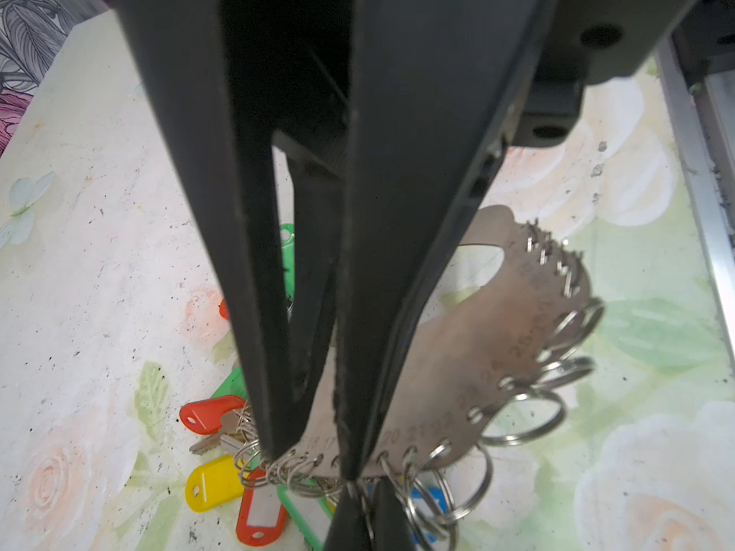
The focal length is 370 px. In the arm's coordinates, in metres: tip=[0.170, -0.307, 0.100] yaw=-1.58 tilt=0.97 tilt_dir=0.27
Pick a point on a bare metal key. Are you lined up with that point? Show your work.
Bare metal key: pixel (207, 444)
Spot straight below the gripper: (436, 495)
Gap right in the image ≈ -0.132 m
Gap up in the image ≈ 0.025 m
Image right, in the arm's axes = (cos(yaw), sin(yaw)) = (cos(-1.58), sin(-1.58)) = (-0.009, -1.000)
Image up, in the arm's axes = (-sin(yaw), cos(yaw)) = (1.000, -0.009)
Move = gap right × image right + gap up × image up = -0.132 × (-0.009, -1.000) + 0.025 × (1.000, -0.009) = (0.026, 0.132) m
Goal = tip + move = (0.170, -0.307) + (0.026, 0.132) = (0.196, -0.175) m
Length of the move = √(0.026² + 0.132²) = 0.135 m
Lined up (within 0.02 m)? 0.135 ≥ 0.02, so no
